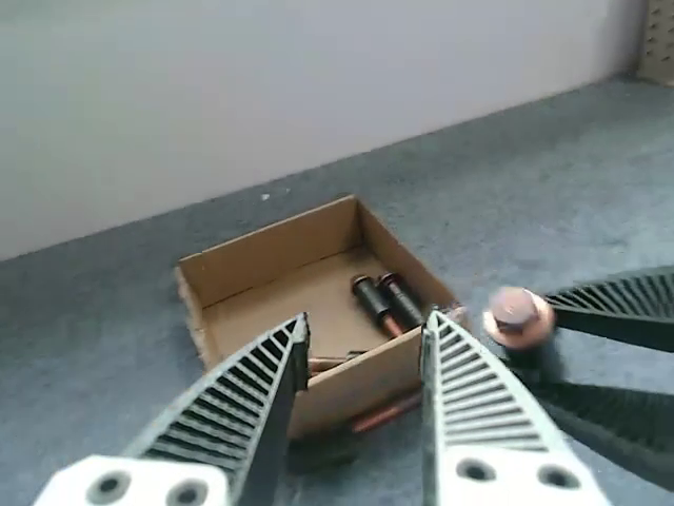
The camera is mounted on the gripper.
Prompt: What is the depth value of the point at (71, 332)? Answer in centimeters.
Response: Around 39.5 cm

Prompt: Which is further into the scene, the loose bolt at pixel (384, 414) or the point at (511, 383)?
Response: The loose bolt at pixel (384, 414)

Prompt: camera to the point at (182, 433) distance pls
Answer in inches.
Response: Around 3.4 in

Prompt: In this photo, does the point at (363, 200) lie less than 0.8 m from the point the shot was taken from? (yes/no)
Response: Yes

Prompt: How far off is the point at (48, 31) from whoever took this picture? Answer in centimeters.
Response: Around 38.3 cm

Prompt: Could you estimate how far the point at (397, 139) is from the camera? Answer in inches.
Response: Around 21.7 in

